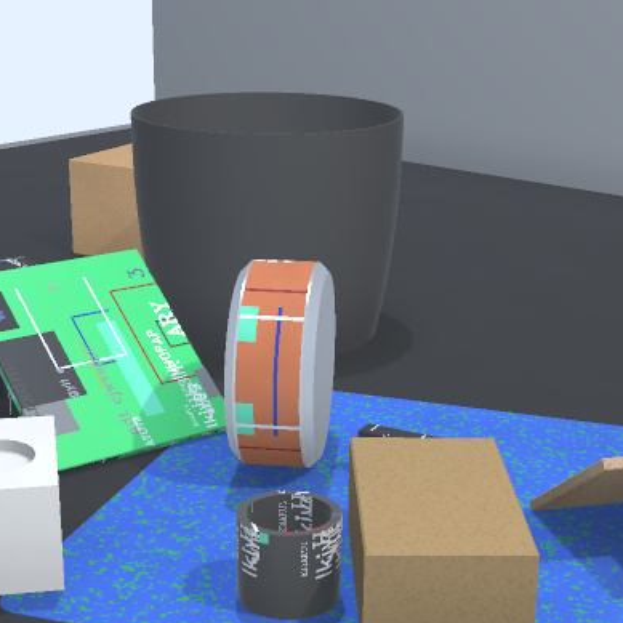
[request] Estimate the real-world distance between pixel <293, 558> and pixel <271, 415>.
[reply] 98 mm.
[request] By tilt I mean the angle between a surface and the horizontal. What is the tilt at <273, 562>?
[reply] 90 degrees.
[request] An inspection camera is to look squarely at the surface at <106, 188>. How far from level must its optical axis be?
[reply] 0 degrees.
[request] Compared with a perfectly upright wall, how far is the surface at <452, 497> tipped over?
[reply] 90 degrees.
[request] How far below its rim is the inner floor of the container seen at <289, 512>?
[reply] 29 mm.
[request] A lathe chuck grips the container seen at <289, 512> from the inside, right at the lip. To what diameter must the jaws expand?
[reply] 29 mm.
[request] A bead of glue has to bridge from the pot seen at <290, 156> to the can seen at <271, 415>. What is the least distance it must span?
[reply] 76 mm.
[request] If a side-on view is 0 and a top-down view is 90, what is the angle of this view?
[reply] 17 degrees.
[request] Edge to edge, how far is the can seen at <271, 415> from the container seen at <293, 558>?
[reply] 60 mm.
